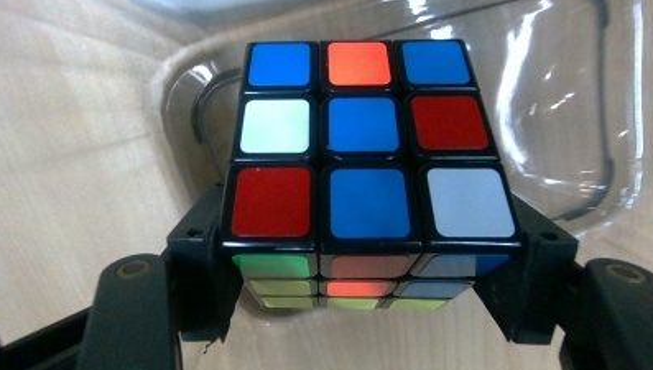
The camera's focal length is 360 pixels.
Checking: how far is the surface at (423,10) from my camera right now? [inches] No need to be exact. 5 inches
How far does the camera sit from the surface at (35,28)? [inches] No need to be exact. 5 inches
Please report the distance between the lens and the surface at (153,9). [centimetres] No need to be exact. 13 centimetres
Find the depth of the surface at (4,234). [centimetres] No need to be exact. 14 centimetres
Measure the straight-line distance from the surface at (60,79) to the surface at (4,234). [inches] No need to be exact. 3 inches
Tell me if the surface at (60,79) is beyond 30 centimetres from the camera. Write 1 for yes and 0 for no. 0
